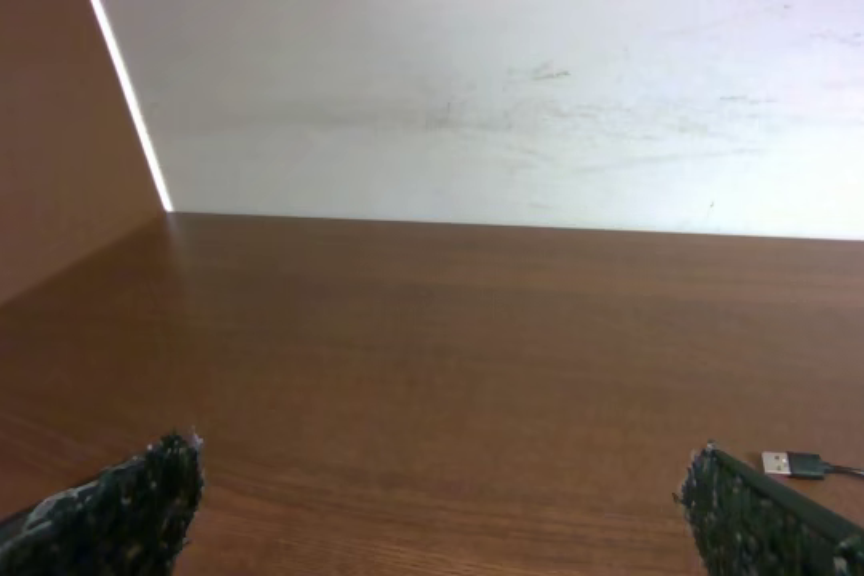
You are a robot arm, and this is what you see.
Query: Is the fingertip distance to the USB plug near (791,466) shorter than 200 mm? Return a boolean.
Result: false
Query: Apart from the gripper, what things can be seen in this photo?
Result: a brown wooden surface, a scuffed white wall or panel, a brown side panel and a USB cable
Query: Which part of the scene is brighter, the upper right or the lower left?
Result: the upper right
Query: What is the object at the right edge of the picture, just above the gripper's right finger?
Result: a USB plug on a black cable
